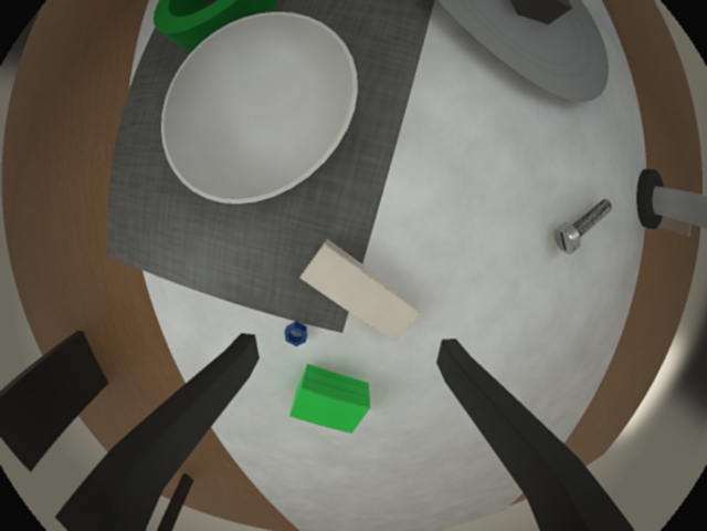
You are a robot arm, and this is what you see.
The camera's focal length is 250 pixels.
[INFO] the nut at (294, 337) left/right of gripper: left
[INFO] side offset from the jaws to the bowl at (259, 106): left 0.074 meters
[INFO] L/R of the bolt at (570, 235) w.r.t. gripper: right
[INFO] sideways and up-down TCP shift to the block at (360, 291): right 0.009 meters and up 0.004 meters
[INFO] measured depth of the block at (330, 399): 0.205 meters
[INFO] remaining stroke from the fingertips to the bowl at (259, 106): 0.090 meters
[INFO] the block at (360, 291) camera distance: 0.194 meters
